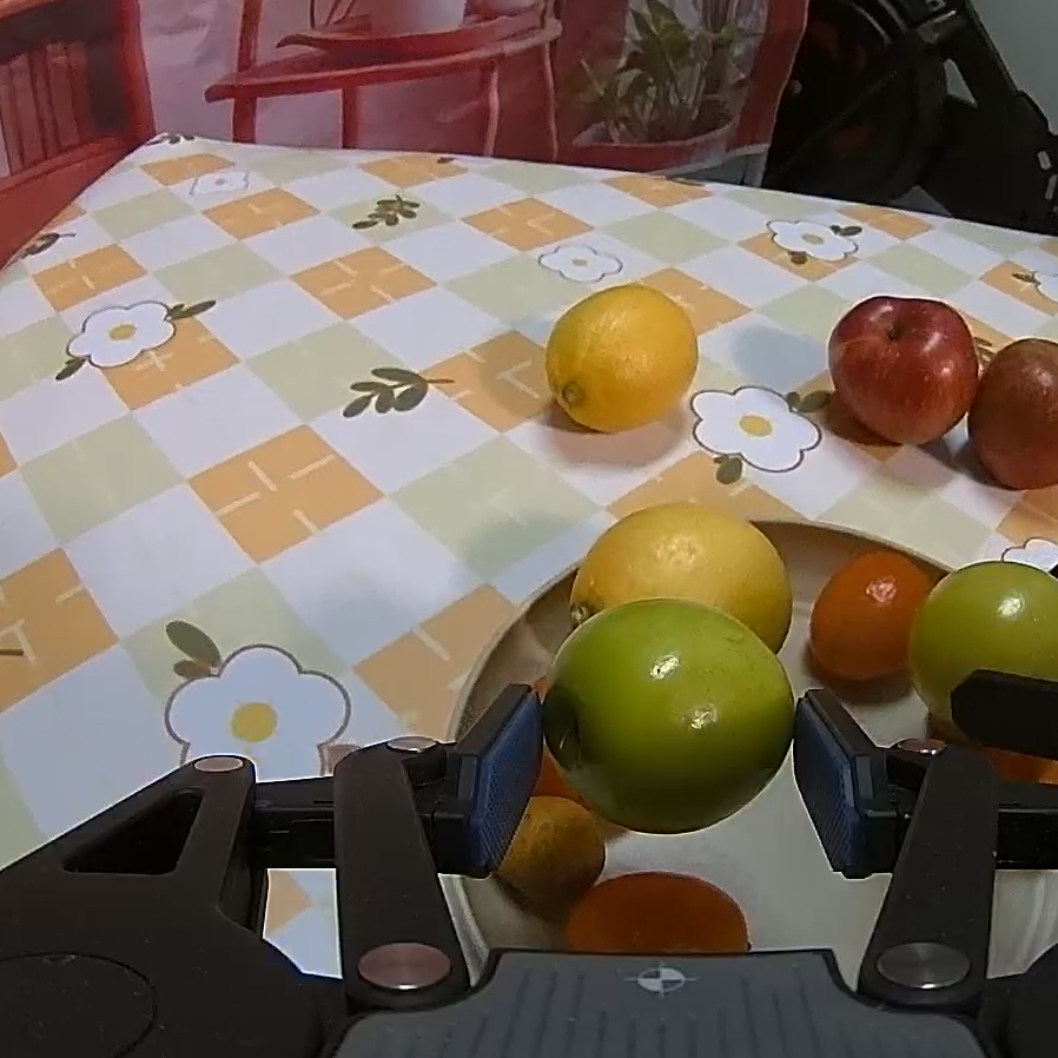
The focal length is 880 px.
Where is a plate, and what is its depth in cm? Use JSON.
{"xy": [1036, 905], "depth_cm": 21.1}
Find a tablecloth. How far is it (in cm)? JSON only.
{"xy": [211, 469], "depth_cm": 30.3}
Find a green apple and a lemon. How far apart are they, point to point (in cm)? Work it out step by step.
Green apple: at (670, 716), depth ≈ 13.8 cm
Lemon: at (682, 563), depth ≈ 22.9 cm
Difference across the image ≈ 1.8 cm
Depth difference = 22.9 - 13.8 = 9.1 cm
Straight-line distance = √(difference across the image² + depth difference²) = √(1.8² + 9.1²) = 9.3 cm
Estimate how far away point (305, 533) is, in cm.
29.0
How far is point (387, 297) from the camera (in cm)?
40.3
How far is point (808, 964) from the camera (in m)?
0.061
